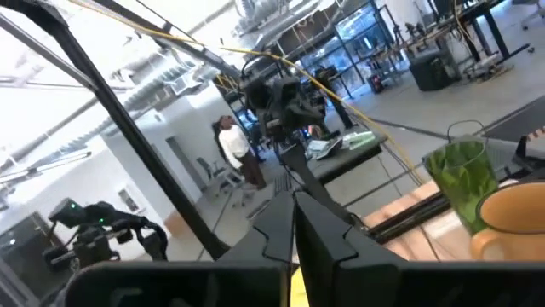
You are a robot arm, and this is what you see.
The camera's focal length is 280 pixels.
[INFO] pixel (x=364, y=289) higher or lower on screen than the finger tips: Lower
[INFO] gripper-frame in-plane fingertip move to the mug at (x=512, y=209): Right by 335 millimetres; down by 155 millimetres
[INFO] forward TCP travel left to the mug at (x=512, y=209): 247 millimetres
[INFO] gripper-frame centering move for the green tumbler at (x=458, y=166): Right by 280 millimetres; down by 111 millimetres
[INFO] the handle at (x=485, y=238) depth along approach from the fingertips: 213 millimetres
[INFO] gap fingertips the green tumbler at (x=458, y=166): 425 millimetres
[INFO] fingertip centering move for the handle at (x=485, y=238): Right by 279 millimetres; down by 179 millimetres
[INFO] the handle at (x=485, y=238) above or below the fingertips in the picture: Below
